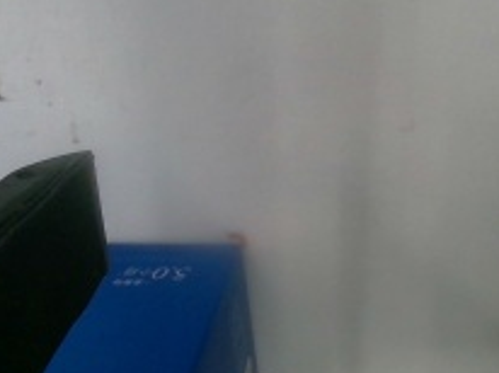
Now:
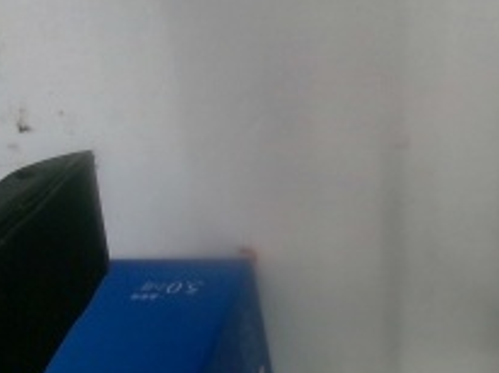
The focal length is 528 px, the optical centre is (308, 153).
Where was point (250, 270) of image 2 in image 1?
[239, 256]
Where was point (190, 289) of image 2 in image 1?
[177, 275]
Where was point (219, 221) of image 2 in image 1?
[207, 204]
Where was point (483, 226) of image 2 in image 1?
[483, 213]
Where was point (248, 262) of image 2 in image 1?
[237, 248]
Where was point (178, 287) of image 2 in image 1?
[164, 272]
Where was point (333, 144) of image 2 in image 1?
[334, 123]
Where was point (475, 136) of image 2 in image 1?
[482, 120]
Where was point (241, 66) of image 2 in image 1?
[240, 37]
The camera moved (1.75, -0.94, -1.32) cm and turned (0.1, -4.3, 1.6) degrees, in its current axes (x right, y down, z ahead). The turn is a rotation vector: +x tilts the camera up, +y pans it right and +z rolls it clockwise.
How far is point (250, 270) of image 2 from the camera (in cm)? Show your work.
Same point in image 1: (239, 256)
Lens distortion: small
Without the rotation = (239, 256) rotated by (-0.1, 4.3, -1.6) degrees = (282, 258)
Parallax in x = 282 − 250 = 32 px
Pixels from centre = 282 − 308 = -26 px
Depth = (focal length × move right − pixels from centre × move ahead) / parallax = (528 × 1.75 − (-26) × (-1.32)) / 32 = (924 − 34.32) / 32 = 889.68 / 32 = 27.8 cm
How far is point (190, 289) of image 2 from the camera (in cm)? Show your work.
Same point in image 1: (177, 275)
Lens distortion: small
Without the rotation = (177, 275) rotated by (-0.1, 4.3, -1.6) degrees = (222, 277)
Parallax in x = 222 − 190 = 32 px
Pixels from centre = 222 − 308 = -86 px
Depth = (focal length × move right − pixels from centre × move ahead) / parallax = (528 × 1.75 − (-86) × (-1.32)) / 32 = (924 − 113.52) / 32 = 810.48 / 32 = 25.3 cm
